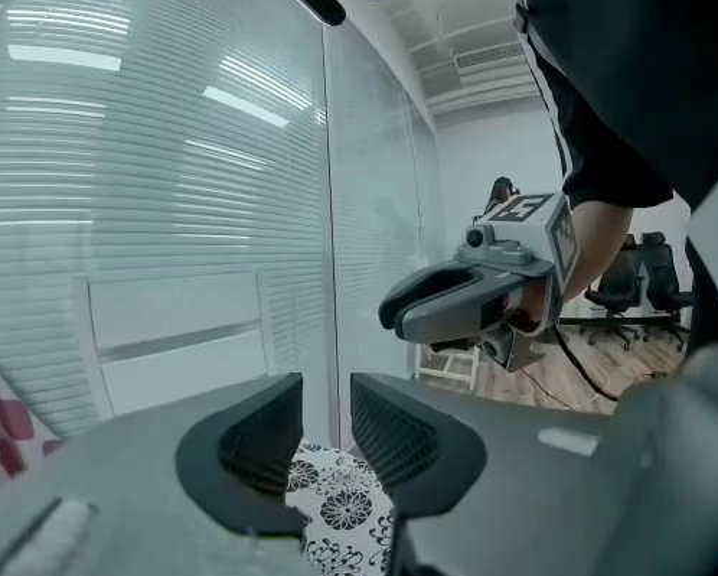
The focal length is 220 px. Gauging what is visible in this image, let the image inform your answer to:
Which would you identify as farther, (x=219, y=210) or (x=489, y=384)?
(x=489, y=384)

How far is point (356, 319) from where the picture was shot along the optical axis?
888mm

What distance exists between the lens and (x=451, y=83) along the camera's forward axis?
1.877m

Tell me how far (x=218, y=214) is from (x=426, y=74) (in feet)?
9.880

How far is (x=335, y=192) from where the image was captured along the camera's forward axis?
73.1cm

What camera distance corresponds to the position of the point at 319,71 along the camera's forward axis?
61.3 cm

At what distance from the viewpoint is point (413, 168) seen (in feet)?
4.867

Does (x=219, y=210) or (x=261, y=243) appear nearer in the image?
(x=219, y=210)

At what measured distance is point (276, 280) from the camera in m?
0.543

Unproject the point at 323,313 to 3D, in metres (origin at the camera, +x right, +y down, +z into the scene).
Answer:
(-0.119, 0.090, 0.731)

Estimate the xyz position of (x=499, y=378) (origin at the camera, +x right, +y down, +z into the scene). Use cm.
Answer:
(98.8, 63.9, 138.3)

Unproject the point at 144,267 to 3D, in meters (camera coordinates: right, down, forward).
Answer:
(-0.380, -0.028, 0.276)

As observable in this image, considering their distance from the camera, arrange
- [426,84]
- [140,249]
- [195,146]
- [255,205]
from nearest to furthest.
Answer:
[140,249]
[195,146]
[255,205]
[426,84]

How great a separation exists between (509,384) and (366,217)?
4.625 ft

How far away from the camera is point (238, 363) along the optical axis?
0.396 m

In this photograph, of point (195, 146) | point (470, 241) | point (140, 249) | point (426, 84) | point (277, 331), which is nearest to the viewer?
point (470, 241)

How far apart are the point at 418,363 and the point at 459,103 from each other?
268.9 centimetres

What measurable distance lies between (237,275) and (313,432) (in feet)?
2.191

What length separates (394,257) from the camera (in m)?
1.181

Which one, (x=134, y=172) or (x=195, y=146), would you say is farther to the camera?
(x=195, y=146)

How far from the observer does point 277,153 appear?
0.509 metres

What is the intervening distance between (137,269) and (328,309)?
564 mm

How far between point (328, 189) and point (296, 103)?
316 mm
